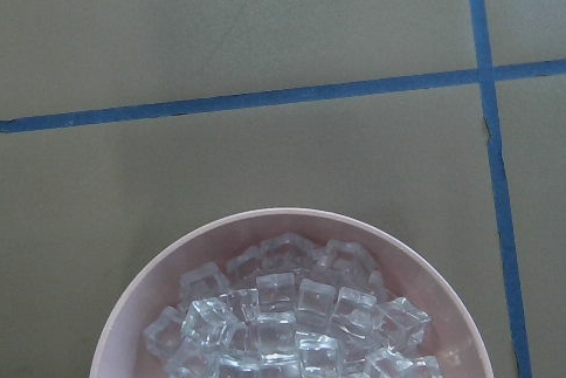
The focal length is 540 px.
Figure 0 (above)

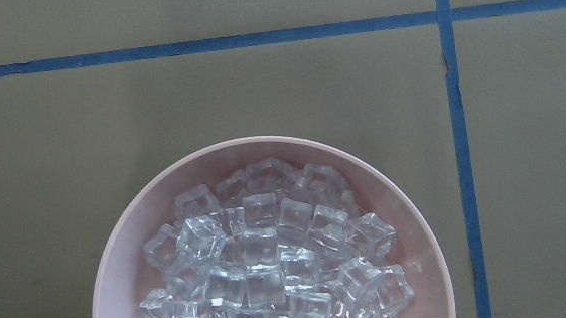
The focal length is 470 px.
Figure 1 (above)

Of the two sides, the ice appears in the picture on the left.
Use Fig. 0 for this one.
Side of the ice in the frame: left.
